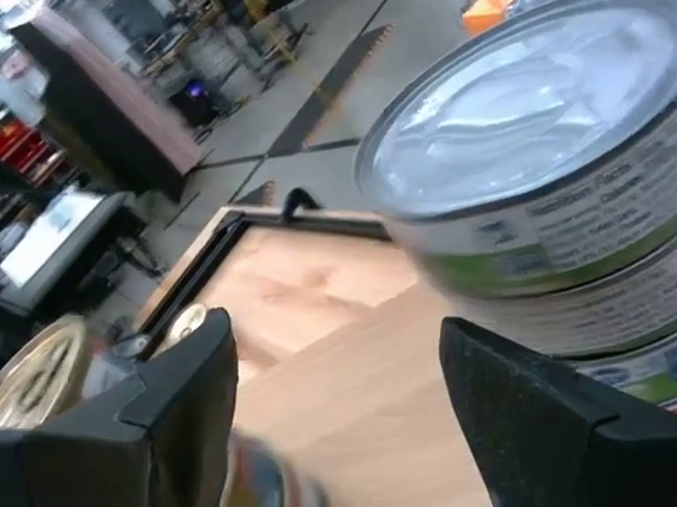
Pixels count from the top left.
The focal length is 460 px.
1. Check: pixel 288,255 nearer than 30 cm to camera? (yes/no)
no
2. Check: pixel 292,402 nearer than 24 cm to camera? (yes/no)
no
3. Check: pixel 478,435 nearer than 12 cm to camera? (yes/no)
yes
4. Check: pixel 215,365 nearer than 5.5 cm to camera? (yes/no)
no
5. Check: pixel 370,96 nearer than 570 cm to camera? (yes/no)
yes
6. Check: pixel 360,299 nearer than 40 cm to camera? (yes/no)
no
